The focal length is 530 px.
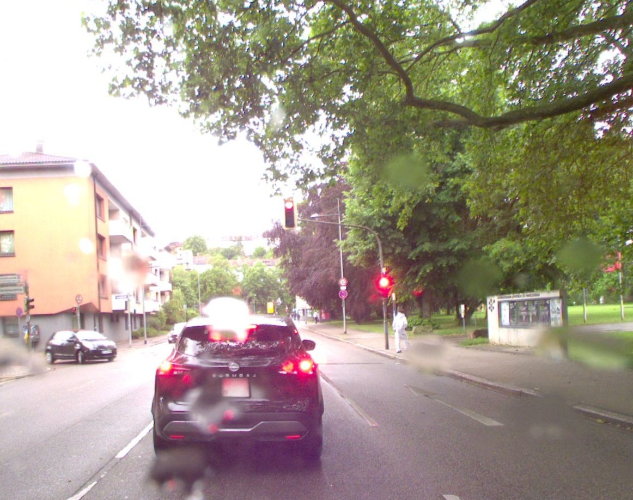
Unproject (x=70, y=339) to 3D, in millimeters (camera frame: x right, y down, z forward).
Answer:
(-10694, 3801, 21425)

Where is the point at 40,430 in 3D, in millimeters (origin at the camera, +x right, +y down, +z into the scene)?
(-4070, 2604, 7078)

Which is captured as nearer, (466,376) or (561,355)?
(466,376)

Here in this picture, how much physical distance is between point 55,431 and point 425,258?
29.4 m

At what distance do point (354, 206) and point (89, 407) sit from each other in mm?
26266

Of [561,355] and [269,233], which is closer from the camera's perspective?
[561,355]

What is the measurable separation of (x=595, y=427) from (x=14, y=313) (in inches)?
1312

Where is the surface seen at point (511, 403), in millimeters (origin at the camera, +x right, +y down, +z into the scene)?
(3303, 2659, 9342)

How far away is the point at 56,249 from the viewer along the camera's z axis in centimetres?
3234

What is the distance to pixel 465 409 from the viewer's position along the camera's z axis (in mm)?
8647

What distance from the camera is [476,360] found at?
51.7 ft

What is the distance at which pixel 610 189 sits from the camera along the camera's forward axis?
18766 mm

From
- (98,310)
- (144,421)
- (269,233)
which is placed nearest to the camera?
(144,421)

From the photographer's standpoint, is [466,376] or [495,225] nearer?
[466,376]

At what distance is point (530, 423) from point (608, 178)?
1502 centimetres

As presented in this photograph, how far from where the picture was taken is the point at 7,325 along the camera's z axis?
3183 cm

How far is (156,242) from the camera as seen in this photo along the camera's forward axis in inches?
2502

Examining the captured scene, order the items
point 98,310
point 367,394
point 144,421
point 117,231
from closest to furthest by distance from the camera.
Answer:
point 144,421, point 367,394, point 98,310, point 117,231

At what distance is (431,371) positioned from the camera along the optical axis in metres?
15.1

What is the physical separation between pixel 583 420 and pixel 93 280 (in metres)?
31.2

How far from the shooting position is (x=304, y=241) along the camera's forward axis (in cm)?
6449

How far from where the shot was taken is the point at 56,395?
11.0 metres

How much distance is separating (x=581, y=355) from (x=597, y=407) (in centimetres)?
620
